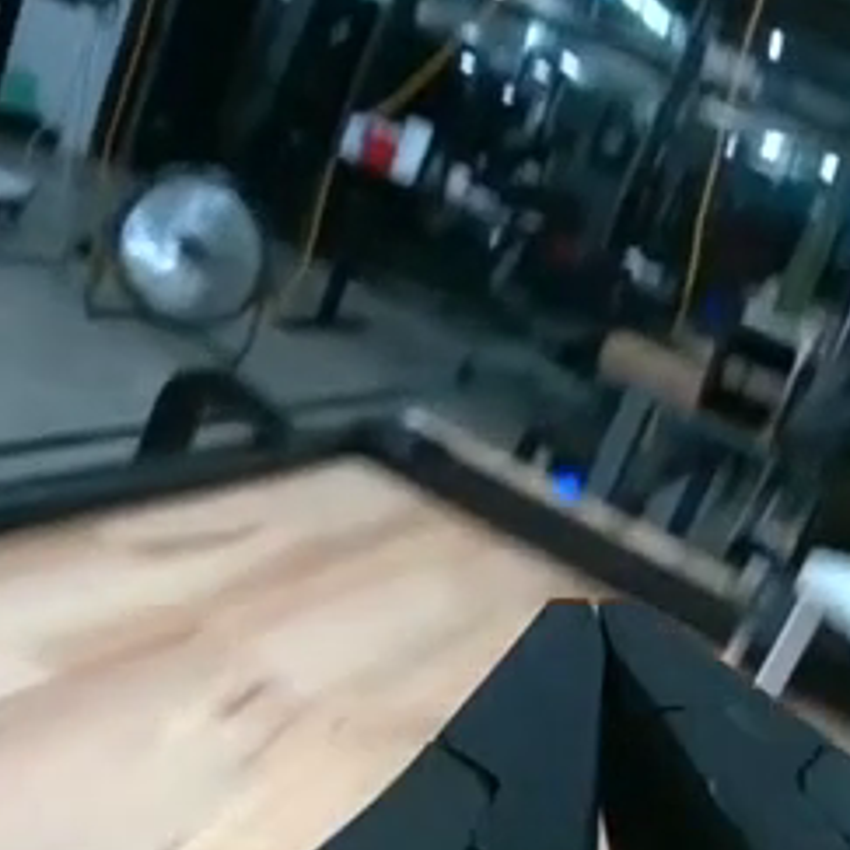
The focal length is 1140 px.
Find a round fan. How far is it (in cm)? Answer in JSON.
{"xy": [183, 239], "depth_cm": 408.8}
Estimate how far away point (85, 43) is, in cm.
507.4
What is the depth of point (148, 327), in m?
4.12
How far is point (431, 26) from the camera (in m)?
4.98
